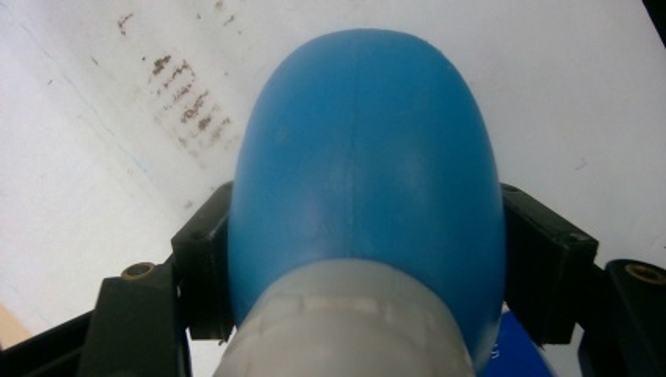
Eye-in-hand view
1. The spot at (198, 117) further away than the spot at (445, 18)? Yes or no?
Yes
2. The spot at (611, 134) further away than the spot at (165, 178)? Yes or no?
No
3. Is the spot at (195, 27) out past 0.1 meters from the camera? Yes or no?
Yes
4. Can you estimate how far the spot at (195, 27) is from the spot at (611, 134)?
0.252 meters
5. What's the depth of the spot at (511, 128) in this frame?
0.198 meters
